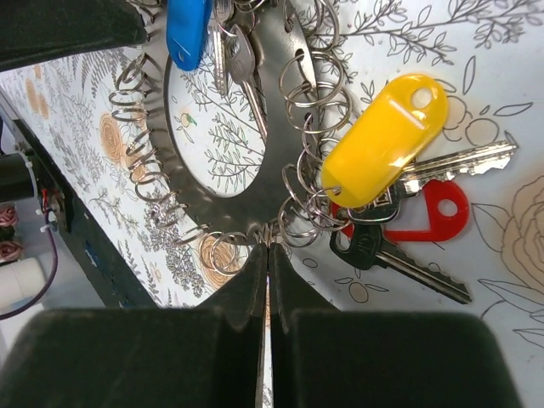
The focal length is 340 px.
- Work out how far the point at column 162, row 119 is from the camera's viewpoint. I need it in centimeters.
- I'd say 20.4 centimeters.
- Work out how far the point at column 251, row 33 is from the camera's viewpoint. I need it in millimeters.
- Close to 135 millimeters.
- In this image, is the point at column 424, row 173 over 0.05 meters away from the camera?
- Yes.
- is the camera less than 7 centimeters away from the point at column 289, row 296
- No.
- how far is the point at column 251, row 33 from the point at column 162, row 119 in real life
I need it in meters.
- 0.092 meters
